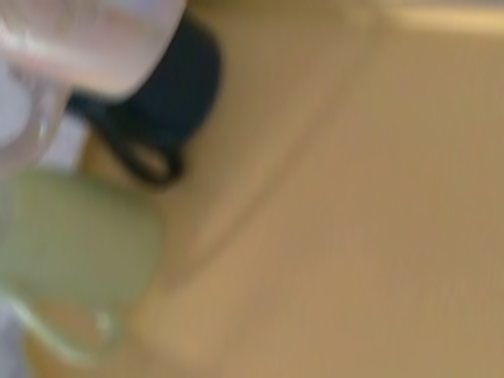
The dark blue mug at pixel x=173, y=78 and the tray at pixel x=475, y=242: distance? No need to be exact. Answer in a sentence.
In the real scene, the dark blue mug at pixel x=173, y=78 and the tray at pixel x=475, y=242 are separated by 7 inches, point to point.
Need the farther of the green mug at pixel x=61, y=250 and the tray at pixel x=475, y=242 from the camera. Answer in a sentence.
Between the green mug at pixel x=61, y=250 and the tray at pixel x=475, y=242, the object deeper in the scene is the green mug.
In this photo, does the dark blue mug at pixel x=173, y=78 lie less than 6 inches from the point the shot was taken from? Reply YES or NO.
NO
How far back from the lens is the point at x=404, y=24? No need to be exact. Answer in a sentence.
In this image, the depth of the point at x=404, y=24 is roughly 14 inches.
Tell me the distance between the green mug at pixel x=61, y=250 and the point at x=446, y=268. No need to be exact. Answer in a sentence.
From the green mug at pixel x=61, y=250 to the point at x=446, y=268 it is 8 inches.
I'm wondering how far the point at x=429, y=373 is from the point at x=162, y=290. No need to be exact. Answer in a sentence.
The point at x=162, y=290 and the point at x=429, y=373 are 7 inches apart.
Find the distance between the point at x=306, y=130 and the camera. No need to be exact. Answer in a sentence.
The depth of the point at x=306, y=130 is 15 inches.
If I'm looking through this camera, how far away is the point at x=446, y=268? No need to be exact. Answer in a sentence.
The point at x=446, y=268 is at a depth of 12 inches.
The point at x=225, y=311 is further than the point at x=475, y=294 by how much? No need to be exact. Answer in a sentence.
The point at x=225, y=311 sits deeper in the scene than the point at x=475, y=294, by 3 inches.
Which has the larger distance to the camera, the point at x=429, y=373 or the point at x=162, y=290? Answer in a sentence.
Checking the point at x=429, y=373 against the point at x=162, y=290, the farther from the camera turns out to be the point at x=162, y=290.
